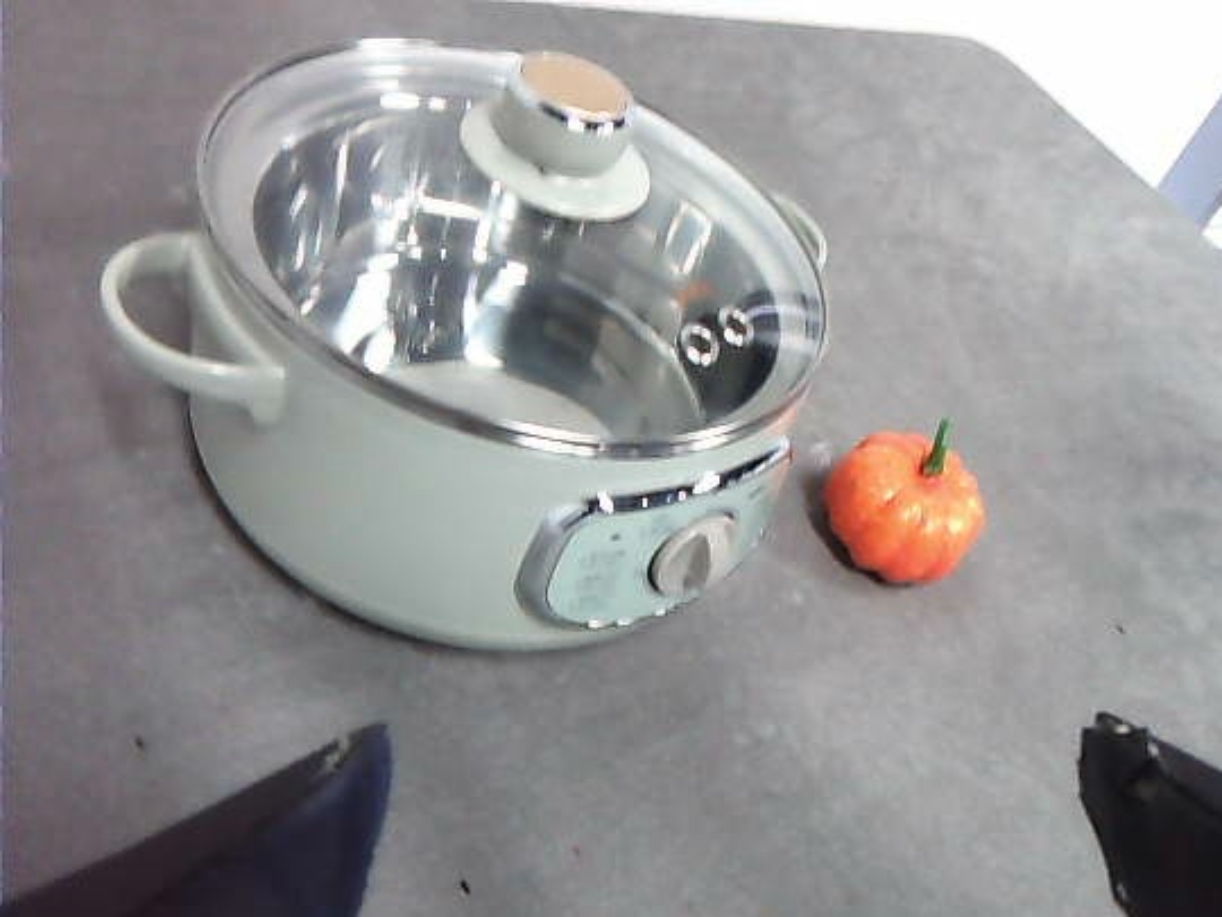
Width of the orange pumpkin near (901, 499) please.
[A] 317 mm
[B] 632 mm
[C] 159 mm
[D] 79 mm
D

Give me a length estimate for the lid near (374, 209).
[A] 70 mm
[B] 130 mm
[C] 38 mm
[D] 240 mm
D

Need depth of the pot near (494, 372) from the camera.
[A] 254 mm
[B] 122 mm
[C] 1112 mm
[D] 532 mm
D

